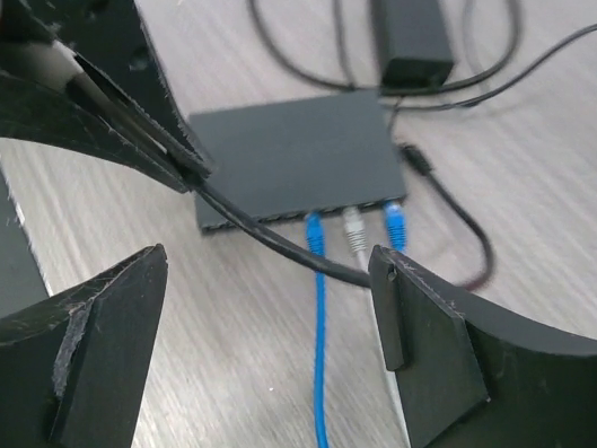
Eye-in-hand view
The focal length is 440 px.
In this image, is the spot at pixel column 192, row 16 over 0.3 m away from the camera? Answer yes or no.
Yes
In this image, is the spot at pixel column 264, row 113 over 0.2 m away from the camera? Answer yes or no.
Yes
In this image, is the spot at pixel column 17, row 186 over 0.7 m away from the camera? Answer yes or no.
No
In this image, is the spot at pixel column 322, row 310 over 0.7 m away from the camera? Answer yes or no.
No
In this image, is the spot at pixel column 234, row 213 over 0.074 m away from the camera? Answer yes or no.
Yes
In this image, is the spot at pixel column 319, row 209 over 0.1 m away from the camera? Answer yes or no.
Yes
